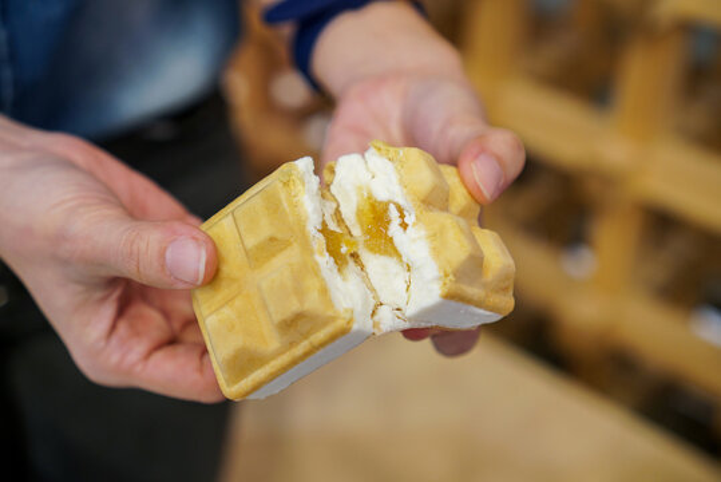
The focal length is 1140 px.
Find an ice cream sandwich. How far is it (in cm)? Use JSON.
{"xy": [345, 265], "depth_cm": 42.2}
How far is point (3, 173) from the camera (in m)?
0.465
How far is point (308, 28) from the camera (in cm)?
55.8
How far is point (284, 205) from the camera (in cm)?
41.2
